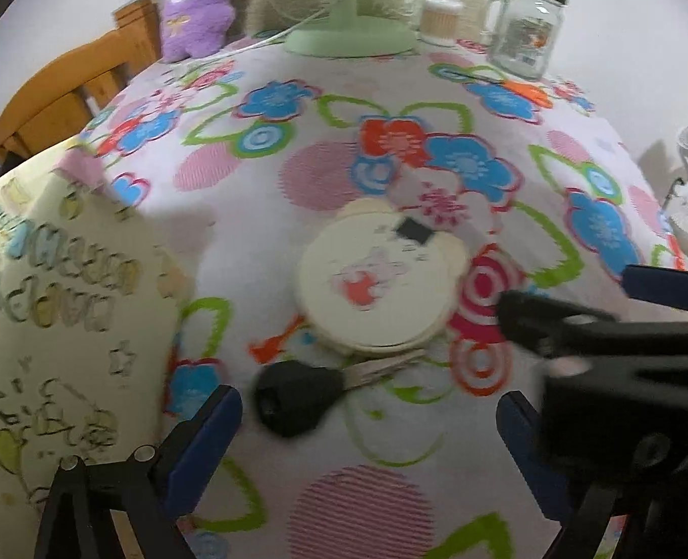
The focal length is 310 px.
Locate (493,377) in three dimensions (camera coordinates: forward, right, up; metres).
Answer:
(0.120, 0.065, -0.043)

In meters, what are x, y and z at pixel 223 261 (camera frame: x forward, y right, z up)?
(0.154, -0.063, 0.010)

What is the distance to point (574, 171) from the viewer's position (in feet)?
0.63

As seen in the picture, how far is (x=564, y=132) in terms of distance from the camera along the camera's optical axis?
0.22 m

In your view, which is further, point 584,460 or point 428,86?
point 428,86

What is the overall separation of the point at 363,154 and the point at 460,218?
0.251ft

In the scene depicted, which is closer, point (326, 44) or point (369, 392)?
point (369, 392)

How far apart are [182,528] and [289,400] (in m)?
0.08

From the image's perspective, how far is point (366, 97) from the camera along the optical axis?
23.5 centimetres

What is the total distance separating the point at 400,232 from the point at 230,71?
31.3 cm

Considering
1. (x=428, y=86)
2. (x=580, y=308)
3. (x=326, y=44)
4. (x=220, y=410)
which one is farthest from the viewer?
(x=326, y=44)

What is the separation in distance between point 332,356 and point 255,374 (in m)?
0.03

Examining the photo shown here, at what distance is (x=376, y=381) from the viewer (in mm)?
123

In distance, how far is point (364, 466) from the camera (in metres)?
0.10

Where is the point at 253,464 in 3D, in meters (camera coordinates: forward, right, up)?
(0.106, -0.038, -0.074)

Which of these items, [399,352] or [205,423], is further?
[399,352]

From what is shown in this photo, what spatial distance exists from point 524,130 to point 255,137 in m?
0.22

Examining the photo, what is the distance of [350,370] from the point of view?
12.4 centimetres

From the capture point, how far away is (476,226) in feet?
0.53

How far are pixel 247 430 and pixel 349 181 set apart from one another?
0.14 meters

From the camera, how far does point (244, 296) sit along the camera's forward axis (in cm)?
14.3

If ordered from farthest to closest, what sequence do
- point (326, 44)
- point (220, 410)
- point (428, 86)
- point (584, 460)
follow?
point (326, 44) → point (428, 86) → point (220, 410) → point (584, 460)

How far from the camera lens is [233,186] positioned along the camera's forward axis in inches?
7.17
